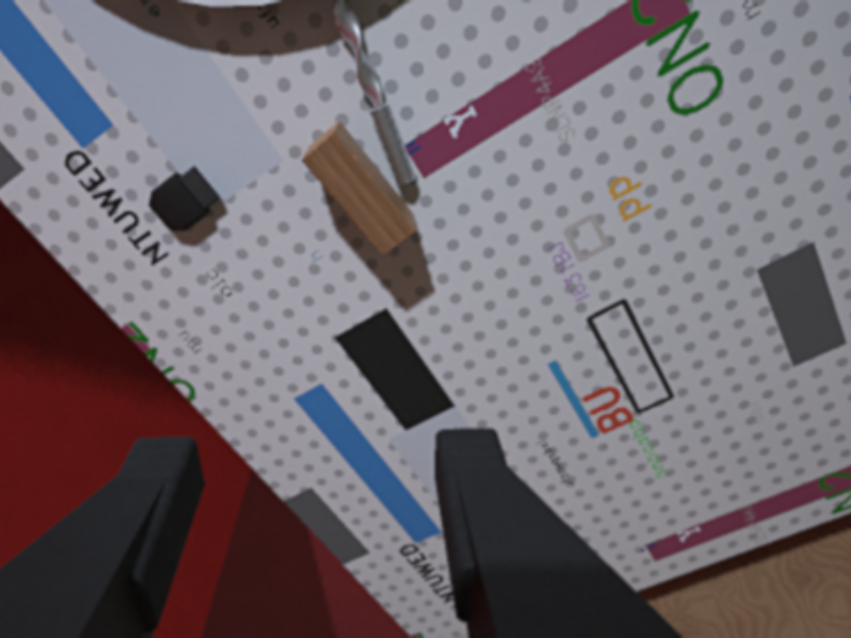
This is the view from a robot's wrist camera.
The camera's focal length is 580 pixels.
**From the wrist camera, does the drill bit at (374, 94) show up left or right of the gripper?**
right

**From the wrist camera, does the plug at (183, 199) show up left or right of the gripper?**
left

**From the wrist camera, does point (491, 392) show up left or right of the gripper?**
right

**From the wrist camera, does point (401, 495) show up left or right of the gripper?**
right

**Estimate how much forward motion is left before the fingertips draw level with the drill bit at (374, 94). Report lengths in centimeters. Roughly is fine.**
21 cm

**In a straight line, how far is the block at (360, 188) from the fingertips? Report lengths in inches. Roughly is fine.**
7 in

